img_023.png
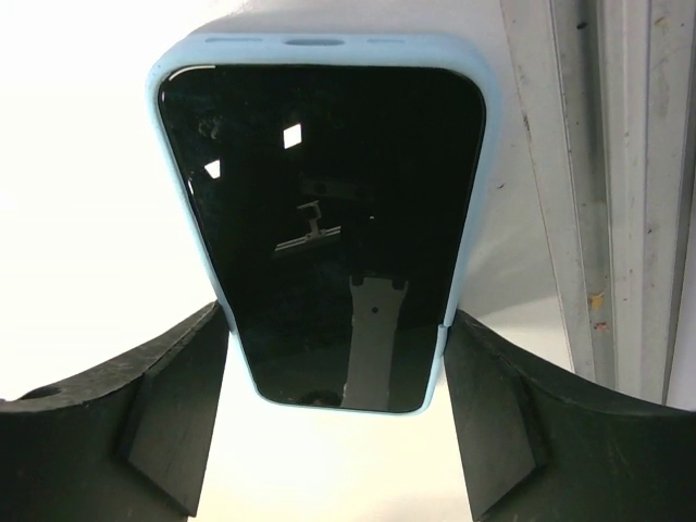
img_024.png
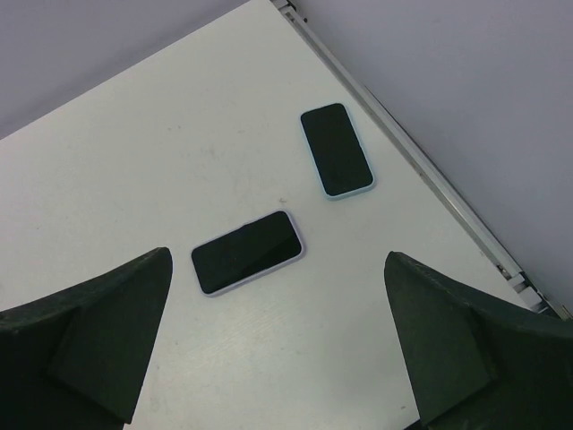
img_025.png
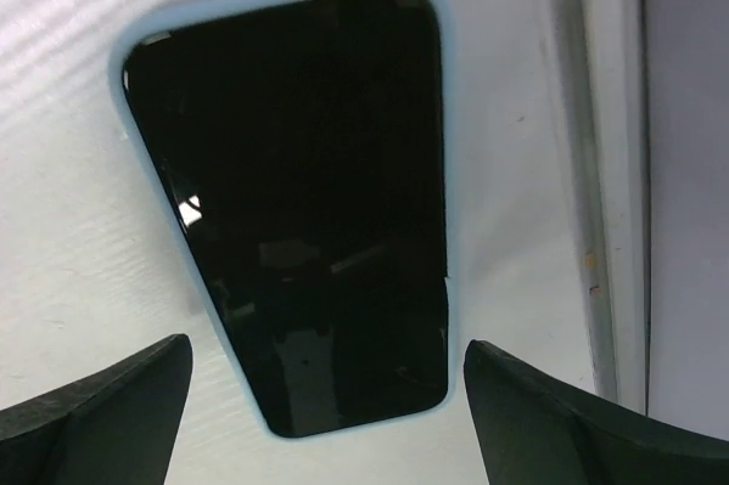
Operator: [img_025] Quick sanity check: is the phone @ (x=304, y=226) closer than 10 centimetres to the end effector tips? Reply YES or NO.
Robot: YES
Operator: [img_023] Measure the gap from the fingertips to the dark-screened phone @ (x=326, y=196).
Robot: about 5.9 centimetres
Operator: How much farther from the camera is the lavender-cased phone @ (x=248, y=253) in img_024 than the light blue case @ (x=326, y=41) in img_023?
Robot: 40.5 centimetres
